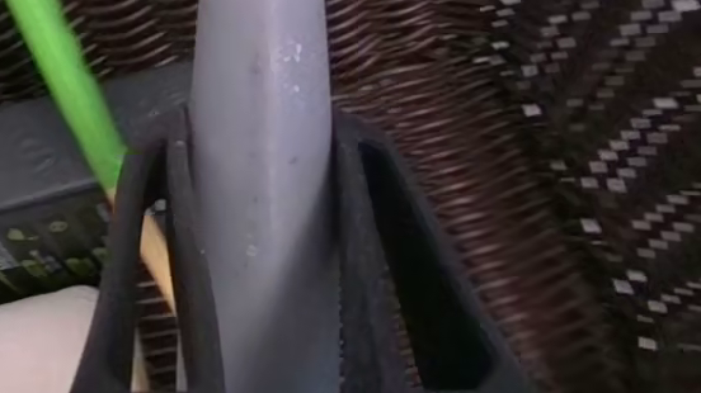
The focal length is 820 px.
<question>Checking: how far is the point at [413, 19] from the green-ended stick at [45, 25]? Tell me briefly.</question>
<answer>Roughly 5.4 inches in a straight line.</answer>
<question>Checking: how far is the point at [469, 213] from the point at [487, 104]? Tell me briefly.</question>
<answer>Roughly 1.6 inches in a straight line.</answer>
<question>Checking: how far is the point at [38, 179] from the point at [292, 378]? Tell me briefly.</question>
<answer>Roughly 4.6 inches in a straight line.</answer>
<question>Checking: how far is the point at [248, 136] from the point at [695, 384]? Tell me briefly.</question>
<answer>Roughly 6.7 inches in a straight line.</answer>
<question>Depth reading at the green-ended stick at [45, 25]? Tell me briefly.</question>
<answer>Roughly 7.4 inches from the viewpoint.</answer>
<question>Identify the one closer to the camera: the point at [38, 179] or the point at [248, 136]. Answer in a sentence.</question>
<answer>The point at [248, 136] is in front.</answer>
